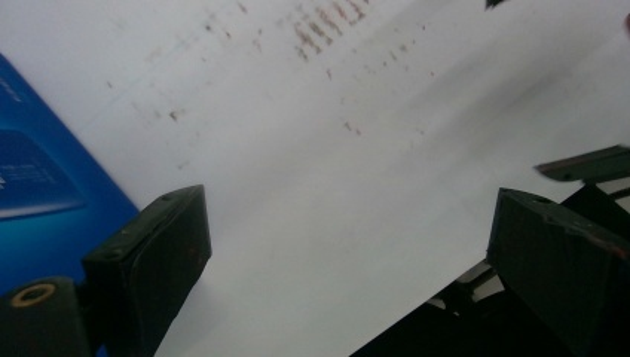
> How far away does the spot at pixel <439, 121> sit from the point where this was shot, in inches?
11.6 inches
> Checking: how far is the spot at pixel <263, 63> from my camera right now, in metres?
0.285 metres
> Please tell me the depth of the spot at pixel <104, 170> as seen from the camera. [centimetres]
27.8 centimetres
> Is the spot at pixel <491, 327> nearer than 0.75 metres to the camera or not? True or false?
true
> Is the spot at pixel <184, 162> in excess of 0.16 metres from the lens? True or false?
true
